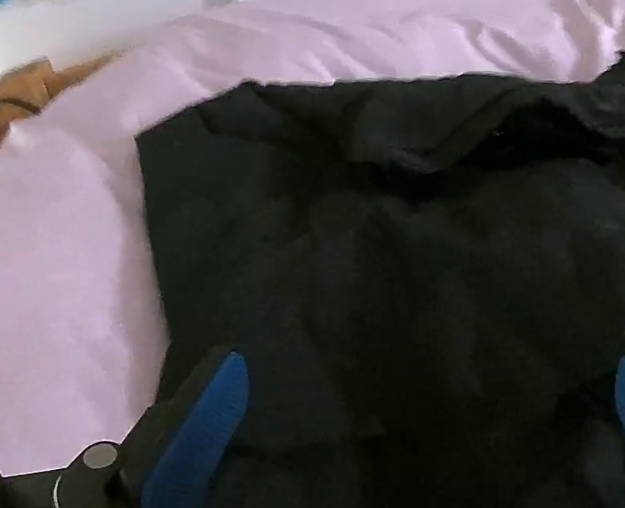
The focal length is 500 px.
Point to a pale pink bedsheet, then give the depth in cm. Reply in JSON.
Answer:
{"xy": [22, 285], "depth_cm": 27.4}

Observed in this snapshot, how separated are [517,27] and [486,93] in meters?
0.227

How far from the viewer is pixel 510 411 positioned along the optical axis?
7.87 inches

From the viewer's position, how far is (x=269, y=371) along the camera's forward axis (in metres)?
0.231

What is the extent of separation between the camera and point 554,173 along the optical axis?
0.890ft

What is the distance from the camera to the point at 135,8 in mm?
549

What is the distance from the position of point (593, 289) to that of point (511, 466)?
9.8 centimetres

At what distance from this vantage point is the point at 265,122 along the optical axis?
1.104ft

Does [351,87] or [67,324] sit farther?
[351,87]

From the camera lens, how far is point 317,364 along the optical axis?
23.2 centimetres

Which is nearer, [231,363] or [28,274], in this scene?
[231,363]

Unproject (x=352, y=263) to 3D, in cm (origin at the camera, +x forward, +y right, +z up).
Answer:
(26.4, 2.1, -0.5)

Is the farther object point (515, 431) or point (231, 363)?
point (515, 431)

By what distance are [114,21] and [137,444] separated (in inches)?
24.44

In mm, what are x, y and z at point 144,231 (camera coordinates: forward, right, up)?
(310, -110, 13)

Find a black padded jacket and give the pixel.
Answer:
[473,252]

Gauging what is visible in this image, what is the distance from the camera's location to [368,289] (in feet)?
0.831

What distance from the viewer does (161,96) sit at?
15.28 inches

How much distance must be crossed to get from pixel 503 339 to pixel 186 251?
17.9 cm
